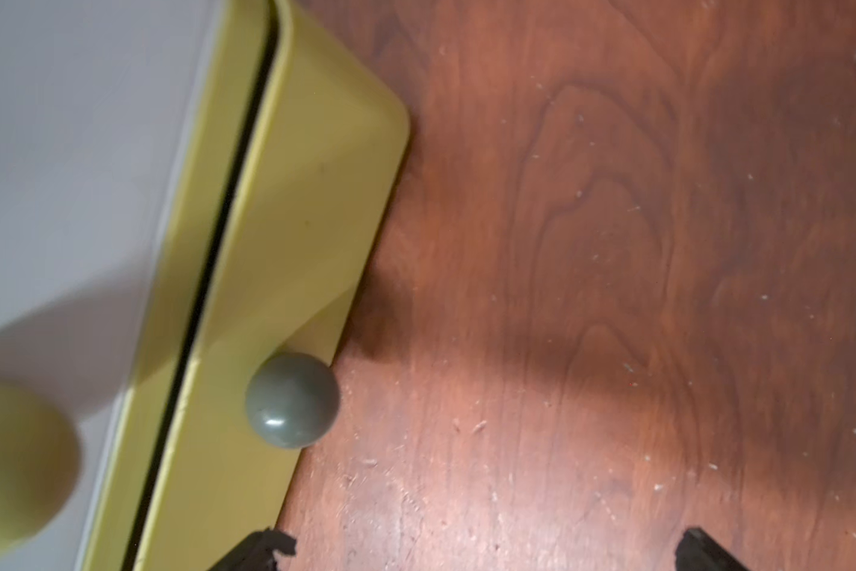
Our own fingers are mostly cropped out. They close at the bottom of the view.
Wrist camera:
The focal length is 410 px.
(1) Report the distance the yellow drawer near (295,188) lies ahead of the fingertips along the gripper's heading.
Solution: approximately 0.052 m
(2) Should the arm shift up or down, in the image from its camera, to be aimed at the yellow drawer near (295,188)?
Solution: up
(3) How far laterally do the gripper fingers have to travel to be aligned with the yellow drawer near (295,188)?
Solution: left by 0.051 m
